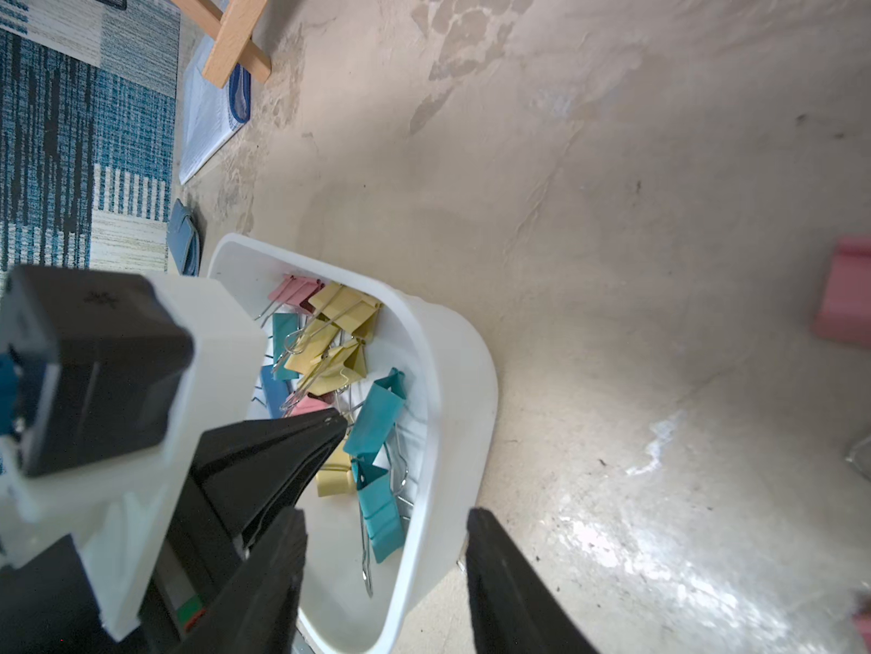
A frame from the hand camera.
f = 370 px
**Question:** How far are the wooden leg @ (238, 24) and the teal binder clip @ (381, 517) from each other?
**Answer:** The wooden leg @ (238, 24) and the teal binder clip @ (381, 517) are 35.9 cm apart.

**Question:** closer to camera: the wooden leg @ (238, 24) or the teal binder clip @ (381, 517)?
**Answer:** Looking at the wooden leg @ (238, 24) and the teal binder clip @ (381, 517), the camera sits closer to the teal binder clip.

